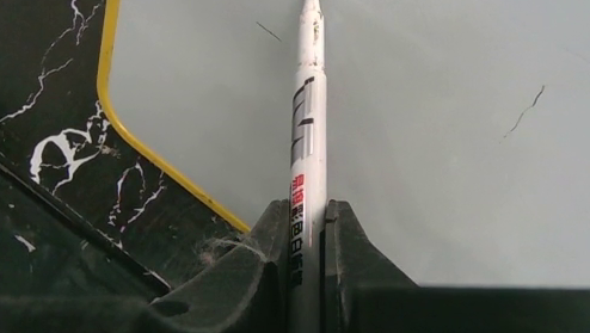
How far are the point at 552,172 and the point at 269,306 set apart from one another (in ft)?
0.381

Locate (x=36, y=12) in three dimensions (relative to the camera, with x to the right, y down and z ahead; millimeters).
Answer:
(-143, -86, 297)

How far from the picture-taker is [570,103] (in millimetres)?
140

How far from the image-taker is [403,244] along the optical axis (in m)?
0.204

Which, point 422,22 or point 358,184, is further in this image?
point 358,184

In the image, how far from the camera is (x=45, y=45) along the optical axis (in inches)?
11.61

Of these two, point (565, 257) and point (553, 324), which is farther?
point (565, 257)

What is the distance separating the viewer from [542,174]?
0.156 meters

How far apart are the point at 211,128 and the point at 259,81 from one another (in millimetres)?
41

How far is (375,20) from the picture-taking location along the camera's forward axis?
15.5 cm

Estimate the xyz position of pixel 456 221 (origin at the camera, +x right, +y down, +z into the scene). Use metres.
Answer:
(0.058, 0.020, 0.183)

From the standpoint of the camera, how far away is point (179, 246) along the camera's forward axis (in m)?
0.283

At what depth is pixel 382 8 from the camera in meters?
0.151

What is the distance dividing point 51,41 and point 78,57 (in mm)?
18

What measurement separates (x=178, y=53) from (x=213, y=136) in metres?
0.039

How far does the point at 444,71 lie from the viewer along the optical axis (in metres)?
0.153

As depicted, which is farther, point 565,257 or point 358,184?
point 358,184
